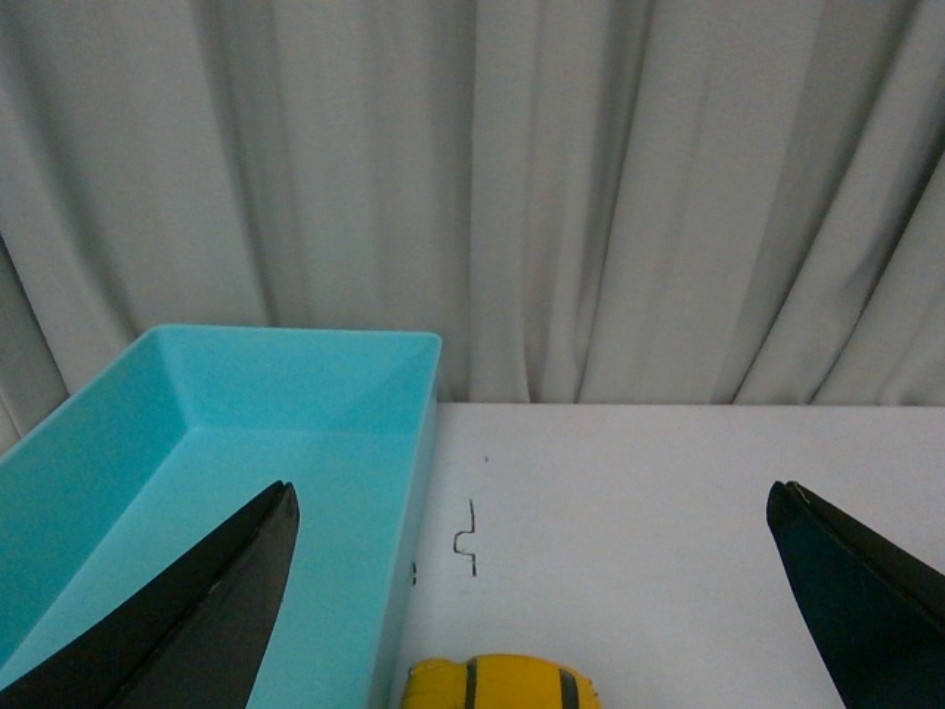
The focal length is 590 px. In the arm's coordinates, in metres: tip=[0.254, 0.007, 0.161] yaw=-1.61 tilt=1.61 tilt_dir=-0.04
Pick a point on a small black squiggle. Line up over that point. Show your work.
Small black squiggle: at (456, 541)
Going straight down, the gripper lands: below the image
Gap right in the image ≈ -0.013 m
Gap up in the image ≈ 0.241 m
Image right, in the arm's axes = (cos(yaw), sin(yaw)) = (cos(-1.61), sin(-1.61)) = (-0.039, -0.999)
Image up, in the arm's axes = (-sin(yaw), cos(yaw)) = (0.999, -0.039)
Move = gap right × image right + gap up × image up = -0.013 × (-0.039, -0.999) + 0.241 × (0.999, -0.039) = (0.241, 0.004) m
Target = tip + move = (0.254, 0.007) + (0.241, 0.004) = (0.495, 0.011) m
Distance to move = √(0.241² + 0.004²) = 0.241 m
Already lined up (within 0.02 m)? 0.241 ≥ 0.02, so no
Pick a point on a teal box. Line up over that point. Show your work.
Teal box: at (297, 337)
Going straight down, the gripper lands: below the image
Gap right in the image ≈ -0.147 m
Gap up in the image ≈ 0.357 m
Image right, in the arm's axes = (cos(yaw), sin(yaw)) = (cos(-1.61), sin(-1.61)) = (-0.039, -0.999)
Image up, in the arm's axes = (-sin(yaw), cos(yaw)) = (0.999, -0.039)
Move = gap right × image right + gap up × image up = -0.147 × (-0.039, -0.999) + 0.357 × (0.999, -0.039) = (0.362, 0.133) m
Target = tip + move = (0.254, 0.007) + (0.362, 0.133) = (0.616, 0.140) m
Distance to move = √(0.362² + 0.133²) = 0.386 m
Already lined up (within 0.02 m)? 0.386 ≥ 0.02, so no
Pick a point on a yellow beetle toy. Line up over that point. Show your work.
Yellow beetle toy: at (502, 686)
Going straight down, the gripper lands: below the image
Gap right in the image ≈ 0.013 m
Gap up in the image ≈ 0.110 m
Image right, in the arm's axes = (cos(yaw), sin(yaw)) = (cos(-1.61), sin(-1.61)) = (-0.039, -0.999)
Image up, in the arm's axes = (-sin(yaw), cos(yaw)) = (0.999, -0.039)
Move = gap right × image right + gap up × image up = 0.013 × (-0.039, -0.999) + 0.110 × (0.999, -0.039) = (0.109, -0.017) m
Target = tip + move = (0.254, 0.007) + (0.109, -0.017) = (0.363, -0.010) m
Distance to move = √(0.109² + (-0.017)²) = 0.110 m
Already lined up (within 0.02 m)? 0.110 ≥ 0.02, so no
